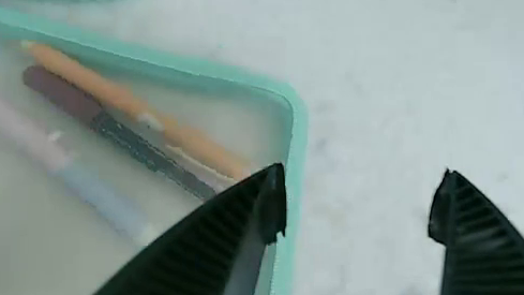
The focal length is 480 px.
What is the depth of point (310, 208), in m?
0.249
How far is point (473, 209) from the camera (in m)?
0.110
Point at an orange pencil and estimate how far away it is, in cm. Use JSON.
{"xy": [135, 109], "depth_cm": 23.6}
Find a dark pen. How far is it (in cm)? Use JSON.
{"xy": [120, 131], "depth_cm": 23.3}
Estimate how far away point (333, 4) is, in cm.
30.5
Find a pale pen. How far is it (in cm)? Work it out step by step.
Position in the image: (61, 163)
Edge pixels: (44, 167), (61, 147)
Size in pixels = √((61 − 44)² + (167 − 147)²) = 26 px
Physical size ≈ 1.2 cm
Depth = focal length × physical size ÷ size in pixels = 480 × 1.2 ÷ 26 = 22.2 cm
